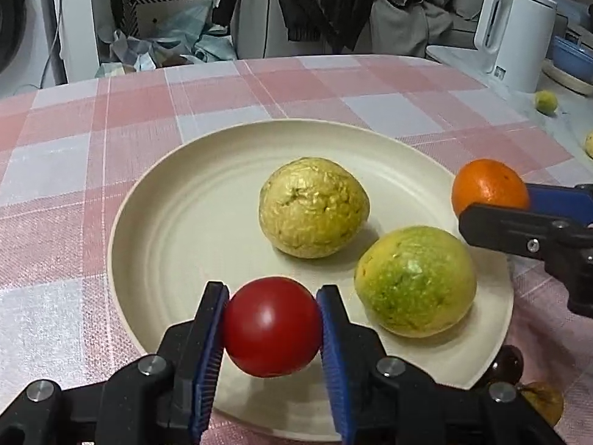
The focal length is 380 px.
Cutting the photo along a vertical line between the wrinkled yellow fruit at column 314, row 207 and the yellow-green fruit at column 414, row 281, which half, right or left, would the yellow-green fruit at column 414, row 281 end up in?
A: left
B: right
B
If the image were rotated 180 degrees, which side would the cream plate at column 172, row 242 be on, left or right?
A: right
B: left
A
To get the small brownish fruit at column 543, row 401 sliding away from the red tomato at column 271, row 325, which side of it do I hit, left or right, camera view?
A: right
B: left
B
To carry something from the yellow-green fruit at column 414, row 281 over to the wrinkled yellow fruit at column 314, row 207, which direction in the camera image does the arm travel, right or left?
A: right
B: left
B
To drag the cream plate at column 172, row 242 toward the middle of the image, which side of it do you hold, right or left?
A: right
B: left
A
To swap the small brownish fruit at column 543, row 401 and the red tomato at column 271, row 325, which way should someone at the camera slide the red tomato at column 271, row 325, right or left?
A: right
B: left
A
